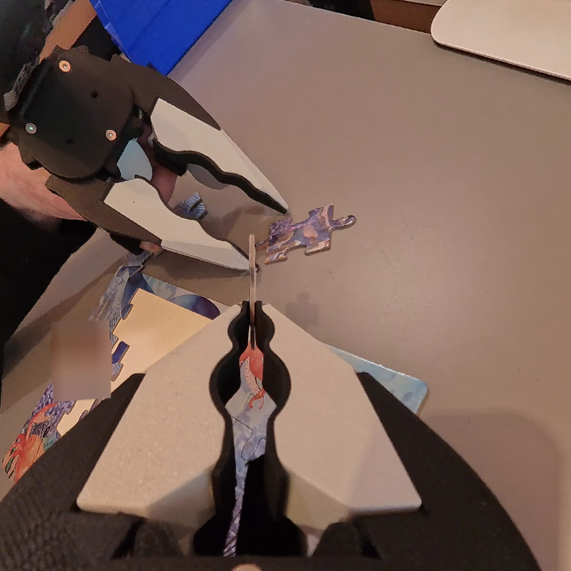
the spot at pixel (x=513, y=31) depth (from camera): 24.1 centimetres
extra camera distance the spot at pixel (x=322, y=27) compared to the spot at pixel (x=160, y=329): 9.6 centimetres
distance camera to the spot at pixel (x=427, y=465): 6.9 centimetres
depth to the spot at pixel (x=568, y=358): 14.4 centimetres
